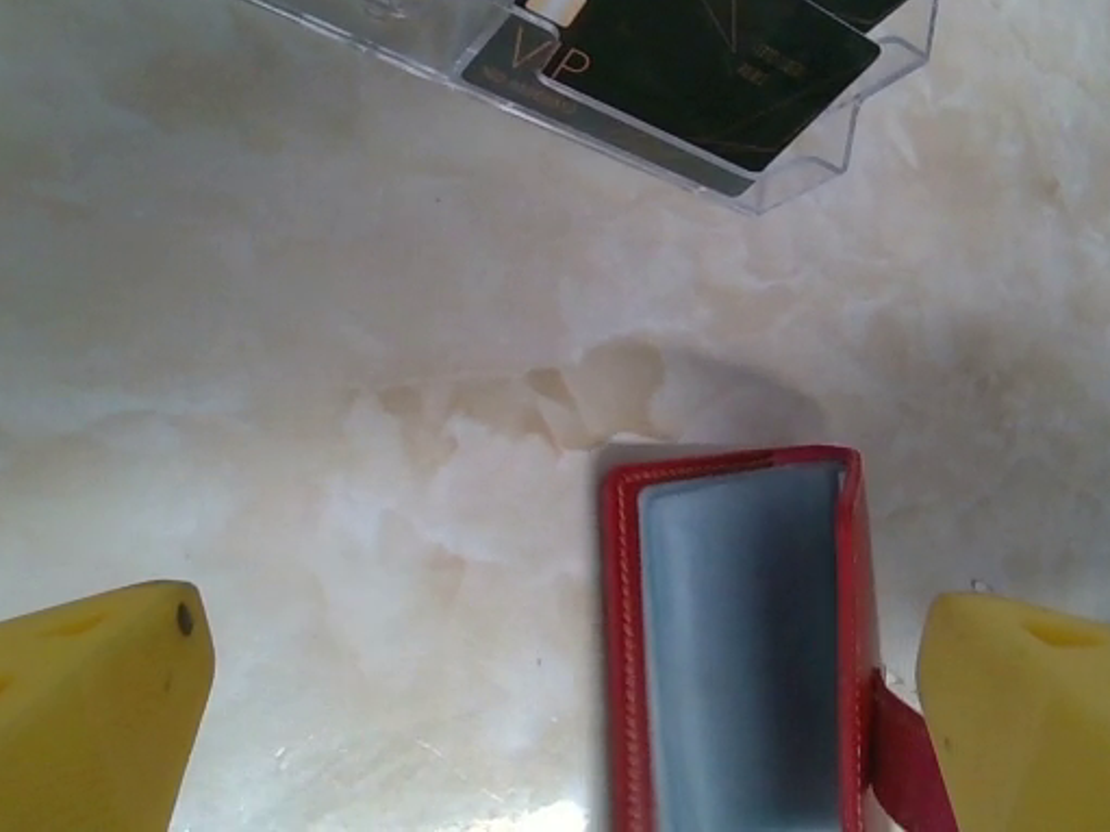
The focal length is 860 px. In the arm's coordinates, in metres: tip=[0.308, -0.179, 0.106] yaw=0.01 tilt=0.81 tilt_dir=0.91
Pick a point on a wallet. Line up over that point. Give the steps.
Wallet: pixel (754, 713)
Where the gripper would land: (314, 546)
Error right in the picture: about 0.102 m
Error up in the picture: about -0.043 m
Picture right, in the arm's axes = (cos(yaw), sin(yaw)) = (cos(0.01), sin(0.01)) = (1.000, 0.010)
Picture up, in the arm's axes = (-sin(yaw), cos(yaw)) = (-0.010, 1.000)
Move = error right * picture right + error up * picture up = 0.102 * (1.000, 0.010) + (-0.043) * (-0.010, 1.000) = (0.102, -0.042) m
New position = tip + move = (0.308, -0.179) + (0.102, -0.042) = (0.410, -0.221) m
Distance to move = sqrt(0.102^2 + (-0.042)^2) = 0.110 m
Lined up before the move (within 0.02 m)? 0.110 >= 0.02, so no
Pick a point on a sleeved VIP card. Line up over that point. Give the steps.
Sleeved VIP card: pixel (683, 38)
Where the gripper would land: (314, 546)
Error right in the picture: about 0.067 m
Error up in the picture: about 0.111 m
Picture right, in the arm's axes = (cos(yaw), sin(yaw)) = (cos(0.01), sin(0.01)) = (1.000, 0.010)
Picture up, in the arm's axes = (-sin(yaw), cos(yaw)) = (-0.010, 1.000)
Move = error right * picture right + error up * picture up = 0.067 * (1.000, 0.010) + 0.111 * (-0.010, 1.000) = (0.066, 0.112) m
New position = tip + move = (0.308, -0.179) + (0.066, 0.112) = (0.374, -0.067) m
Distance to move = sqrt(0.066^2 + 0.112^2) = 0.130 m
Lined up before the move (within 0.02 m)? 0.130 >= 0.02, so no
